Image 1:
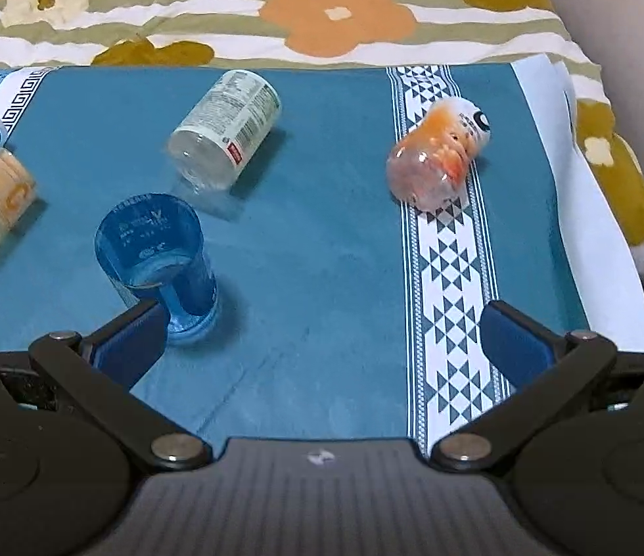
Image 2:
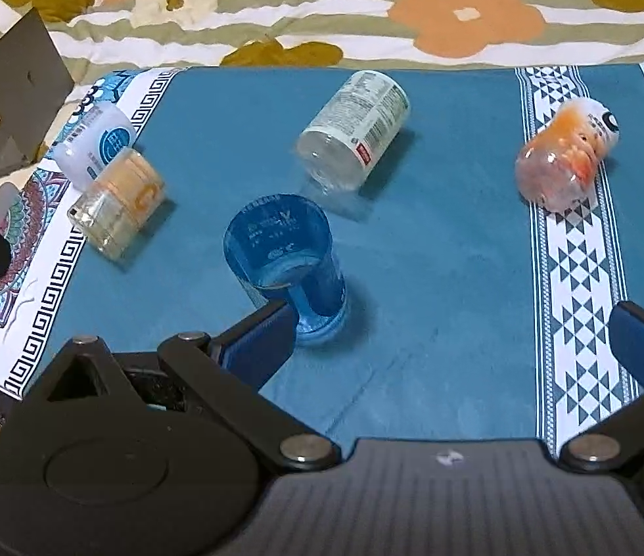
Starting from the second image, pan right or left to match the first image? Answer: right
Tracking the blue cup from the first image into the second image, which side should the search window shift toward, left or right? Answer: right
